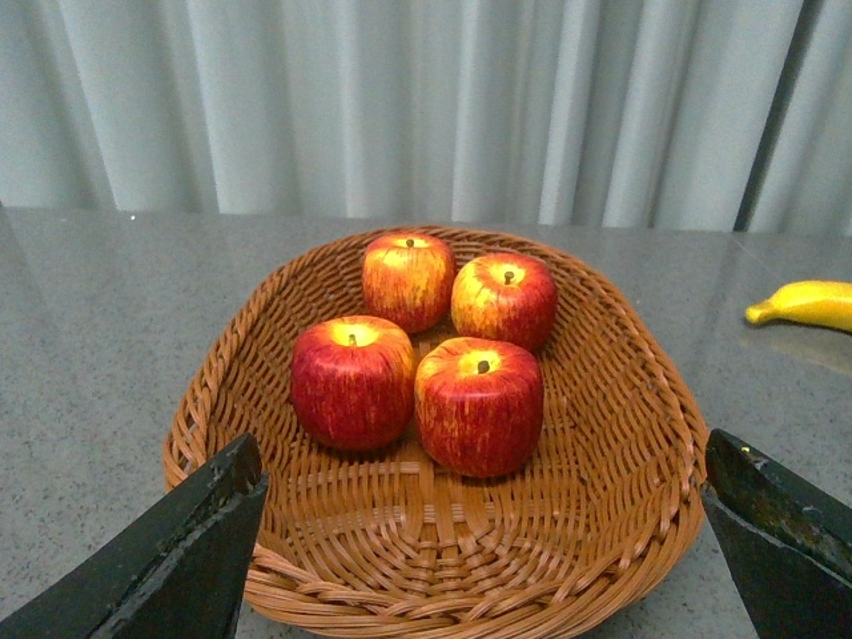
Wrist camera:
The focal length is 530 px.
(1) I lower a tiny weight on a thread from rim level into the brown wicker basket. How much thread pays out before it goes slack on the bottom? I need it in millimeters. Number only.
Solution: 57
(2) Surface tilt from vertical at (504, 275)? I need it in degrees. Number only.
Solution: 77
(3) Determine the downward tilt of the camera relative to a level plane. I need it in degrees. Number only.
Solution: 29
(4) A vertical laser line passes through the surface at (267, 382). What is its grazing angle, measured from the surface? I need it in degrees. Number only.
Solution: 31
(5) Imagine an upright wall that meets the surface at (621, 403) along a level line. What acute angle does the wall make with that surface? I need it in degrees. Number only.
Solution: 29
